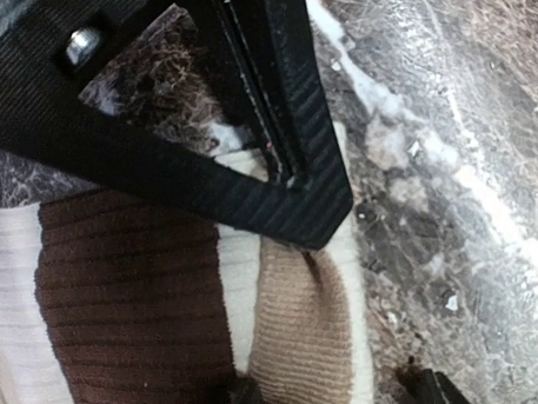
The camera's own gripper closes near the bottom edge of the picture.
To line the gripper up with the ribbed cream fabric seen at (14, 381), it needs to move 11.2 centimetres left.
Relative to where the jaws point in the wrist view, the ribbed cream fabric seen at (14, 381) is 1.7 centimetres down.
